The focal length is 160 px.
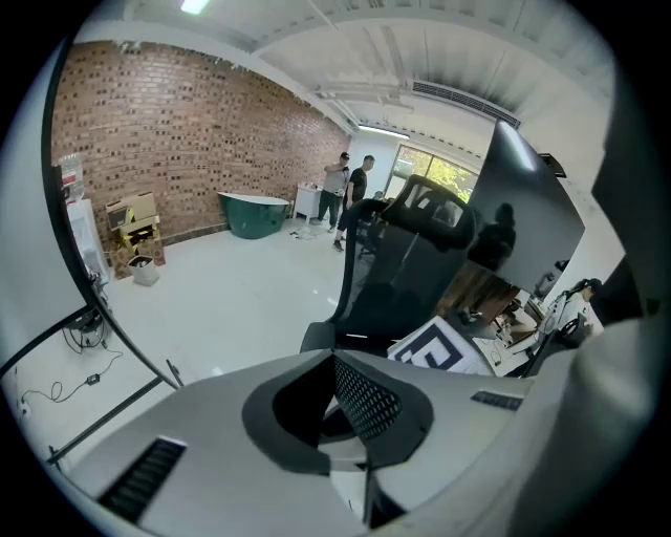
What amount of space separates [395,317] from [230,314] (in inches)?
54.09

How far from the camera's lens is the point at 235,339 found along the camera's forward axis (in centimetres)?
105.6

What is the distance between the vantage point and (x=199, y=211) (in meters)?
1.739

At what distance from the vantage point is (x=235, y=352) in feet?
3.163

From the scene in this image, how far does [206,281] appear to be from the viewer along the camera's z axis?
141.3 centimetres

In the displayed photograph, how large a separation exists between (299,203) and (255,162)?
143.5 centimetres

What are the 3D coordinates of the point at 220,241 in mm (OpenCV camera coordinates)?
(-1774, -365, 2088)

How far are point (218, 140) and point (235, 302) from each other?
2121 millimetres

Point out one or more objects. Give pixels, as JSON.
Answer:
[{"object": "green tub", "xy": [252, 212]}, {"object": "brick wall", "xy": [189, 136]}, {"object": "chair", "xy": [404, 251]}]

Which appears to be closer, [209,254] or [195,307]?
[195,307]

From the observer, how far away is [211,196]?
1799 millimetres

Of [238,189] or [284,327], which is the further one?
[238,189]

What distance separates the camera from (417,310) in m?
0.530

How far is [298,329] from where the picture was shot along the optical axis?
134.9 cm

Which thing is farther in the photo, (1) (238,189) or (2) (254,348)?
(1) (238,189)

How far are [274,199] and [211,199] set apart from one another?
1.183 m

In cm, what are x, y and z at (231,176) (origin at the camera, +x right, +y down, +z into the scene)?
(-157.6, -132.9, 192.0)

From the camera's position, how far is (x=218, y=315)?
3.839 feet
